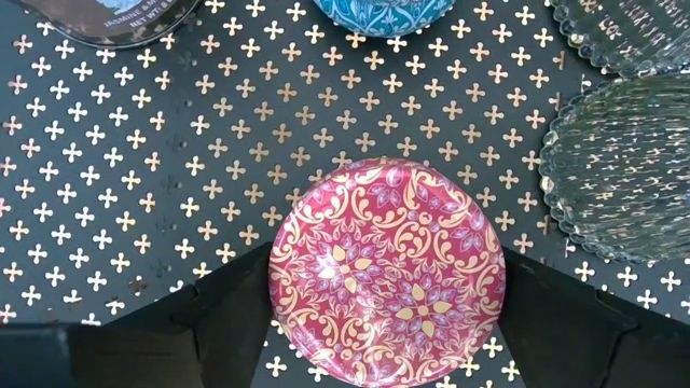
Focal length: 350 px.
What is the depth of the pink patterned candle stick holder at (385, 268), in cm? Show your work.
Real size ≈ 6.0 cm
Edge pixels: (295, 207), (480, 346)
Size in pixels = √((480 − 295)² + (346 − 207)²) = 231 px
Depth = focal length × real size / size in pixels = 350 × 6.0 / 231 = 9.1 cm
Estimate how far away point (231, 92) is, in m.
0.14
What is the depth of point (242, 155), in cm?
13.5
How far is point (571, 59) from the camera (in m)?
0.14
